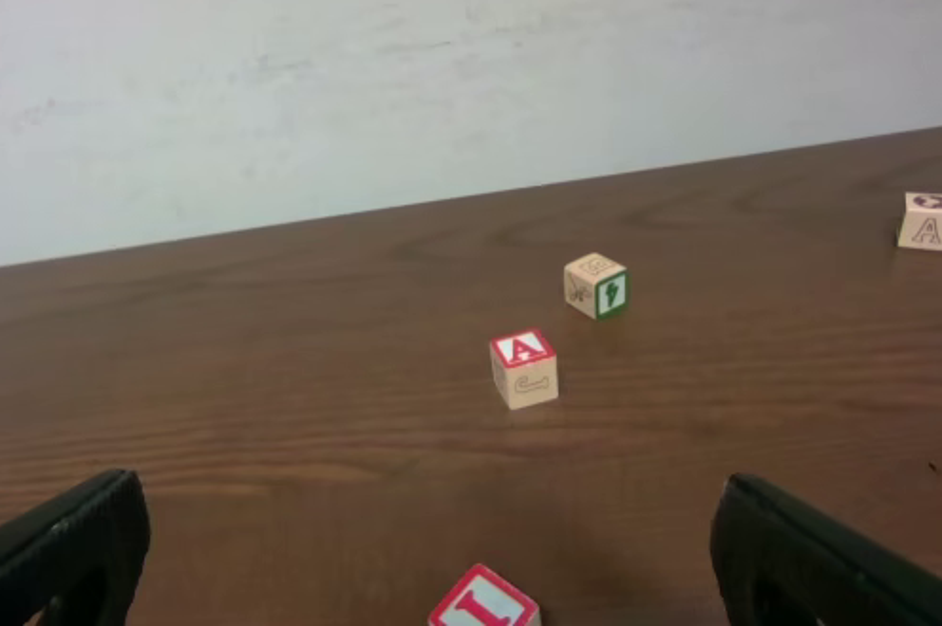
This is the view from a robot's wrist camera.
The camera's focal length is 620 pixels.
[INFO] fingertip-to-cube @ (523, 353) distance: 10.0in
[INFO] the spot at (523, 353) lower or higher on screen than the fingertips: higher
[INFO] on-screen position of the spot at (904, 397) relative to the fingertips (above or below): above
